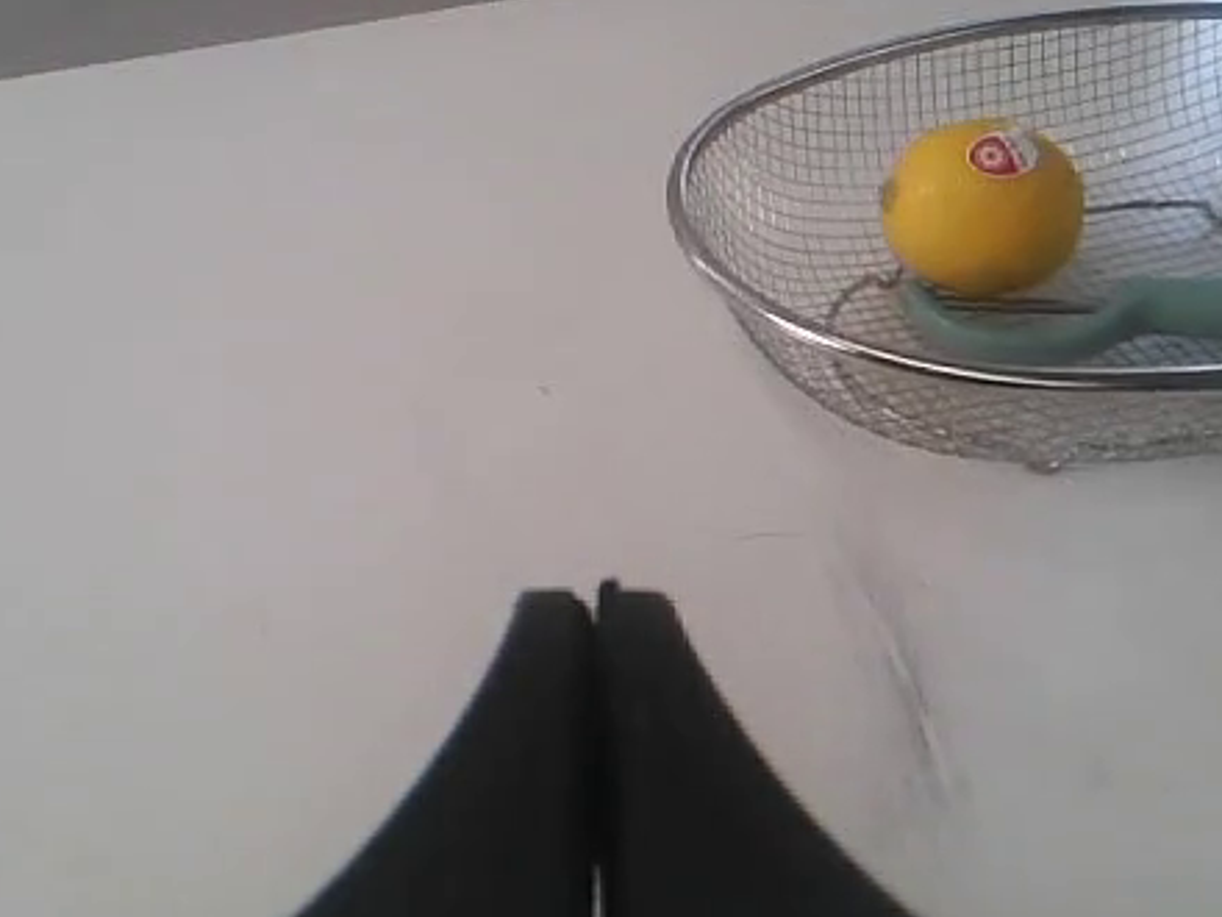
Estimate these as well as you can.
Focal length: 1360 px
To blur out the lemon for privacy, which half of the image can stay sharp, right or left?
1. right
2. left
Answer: 2.
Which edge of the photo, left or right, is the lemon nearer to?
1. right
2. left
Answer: 1.
